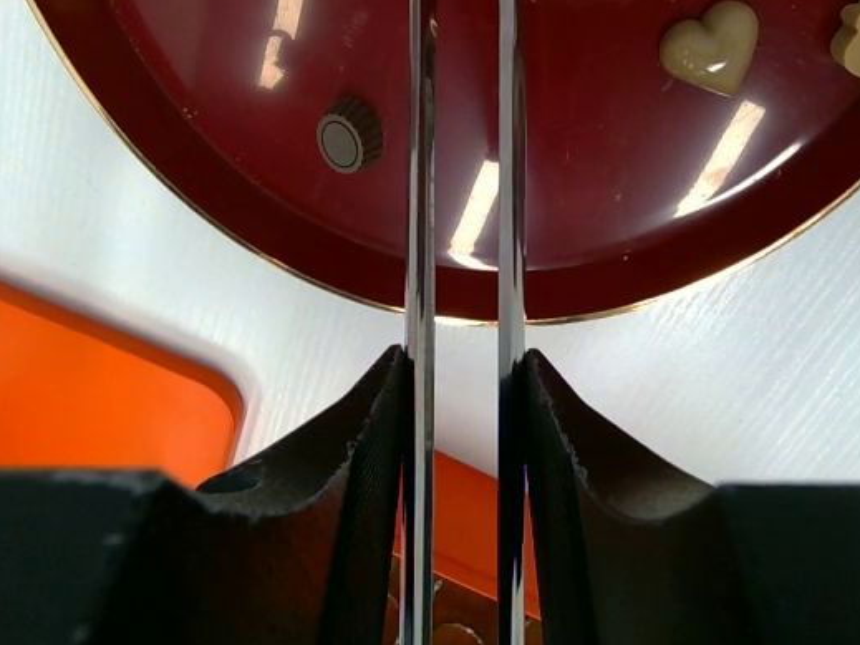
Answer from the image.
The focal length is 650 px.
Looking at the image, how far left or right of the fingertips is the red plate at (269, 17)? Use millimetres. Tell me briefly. It comes to 68 millimeters left.
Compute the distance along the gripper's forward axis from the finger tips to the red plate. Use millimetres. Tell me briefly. The red plate is 126 millimeters ahead.
